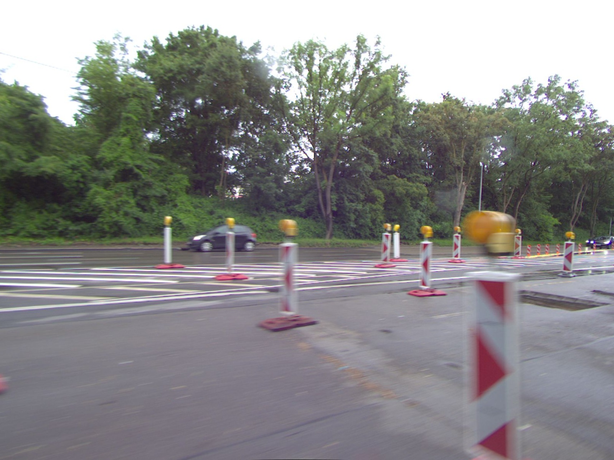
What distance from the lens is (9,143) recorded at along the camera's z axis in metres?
18.6

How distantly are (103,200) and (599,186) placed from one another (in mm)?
62036

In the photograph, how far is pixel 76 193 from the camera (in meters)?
21.1

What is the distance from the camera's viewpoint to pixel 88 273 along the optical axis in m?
9.93

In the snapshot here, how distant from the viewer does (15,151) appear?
18.9 metres

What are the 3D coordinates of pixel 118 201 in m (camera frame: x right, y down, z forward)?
(-10.91, -1.60, 21.73)

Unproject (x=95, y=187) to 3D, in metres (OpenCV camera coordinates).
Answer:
(-11.68, -2.26, 20.71)

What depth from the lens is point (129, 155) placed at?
22.8 m

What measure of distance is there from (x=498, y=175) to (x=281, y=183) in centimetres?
3231

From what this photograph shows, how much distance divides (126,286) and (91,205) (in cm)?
1569

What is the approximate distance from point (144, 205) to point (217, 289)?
17.0 m

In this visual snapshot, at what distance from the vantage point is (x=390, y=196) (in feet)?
116

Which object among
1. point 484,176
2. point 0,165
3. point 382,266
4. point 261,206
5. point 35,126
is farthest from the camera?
point 484,176

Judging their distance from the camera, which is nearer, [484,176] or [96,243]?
[96,243]

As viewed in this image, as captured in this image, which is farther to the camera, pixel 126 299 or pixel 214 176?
pixel 214 176

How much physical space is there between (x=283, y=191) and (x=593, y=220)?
5422 cm

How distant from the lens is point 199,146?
99.4 feet

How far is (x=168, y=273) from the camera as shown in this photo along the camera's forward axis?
10.2 metres

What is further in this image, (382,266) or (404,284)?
(382,266)

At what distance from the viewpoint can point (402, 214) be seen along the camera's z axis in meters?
34.5

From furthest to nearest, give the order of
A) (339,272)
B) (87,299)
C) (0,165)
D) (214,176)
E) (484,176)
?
(484,176) → (214,176) → (0,165) → (339,272) → (87,299)

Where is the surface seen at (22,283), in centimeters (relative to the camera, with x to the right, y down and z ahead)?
(-631, 113, 825)

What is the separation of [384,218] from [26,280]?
29.6m
